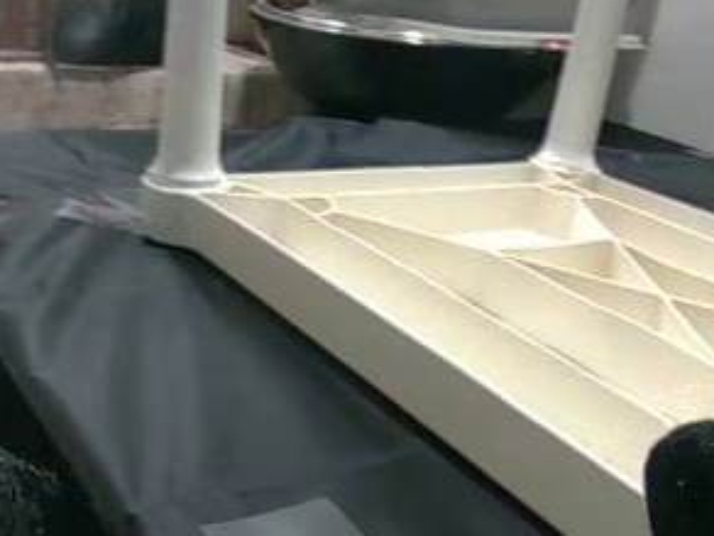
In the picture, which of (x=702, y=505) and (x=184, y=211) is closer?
(x=702, y=505)

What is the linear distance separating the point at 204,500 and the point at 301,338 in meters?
0.168

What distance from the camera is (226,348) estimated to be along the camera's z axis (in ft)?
1.682

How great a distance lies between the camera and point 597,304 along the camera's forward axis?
1.698 ft

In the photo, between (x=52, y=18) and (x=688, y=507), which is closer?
(x=688, y=507)

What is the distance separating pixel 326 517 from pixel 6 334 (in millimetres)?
222

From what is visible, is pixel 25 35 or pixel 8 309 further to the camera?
pixel 25 35

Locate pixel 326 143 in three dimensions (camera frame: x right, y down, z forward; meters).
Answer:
(-0.028, -0.110, 0.916)

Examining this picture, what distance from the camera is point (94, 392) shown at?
1.470 feet

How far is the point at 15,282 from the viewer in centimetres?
56.0

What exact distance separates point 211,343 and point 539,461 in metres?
0.196

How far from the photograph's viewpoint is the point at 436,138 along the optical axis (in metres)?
0.977

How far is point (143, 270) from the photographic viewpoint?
598mm

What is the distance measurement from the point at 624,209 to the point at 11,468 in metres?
0.695

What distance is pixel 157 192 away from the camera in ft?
2.107

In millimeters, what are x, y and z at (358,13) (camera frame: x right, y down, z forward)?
(0, -291, 1199)

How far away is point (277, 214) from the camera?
62.0 cm

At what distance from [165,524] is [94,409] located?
0.093 metres

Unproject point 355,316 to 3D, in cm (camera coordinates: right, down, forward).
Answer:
(-0.1, 2.5, 49.4)

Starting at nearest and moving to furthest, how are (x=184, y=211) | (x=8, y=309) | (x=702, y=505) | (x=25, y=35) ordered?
1. (x=702, y=505)
2. (x=8, y=309)
3. (x=184, y=211)
4. (x=25, y=35)

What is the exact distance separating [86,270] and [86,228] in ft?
0.217

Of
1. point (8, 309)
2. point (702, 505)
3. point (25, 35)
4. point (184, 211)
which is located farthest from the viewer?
point (25, 35)

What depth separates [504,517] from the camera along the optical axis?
396 mm
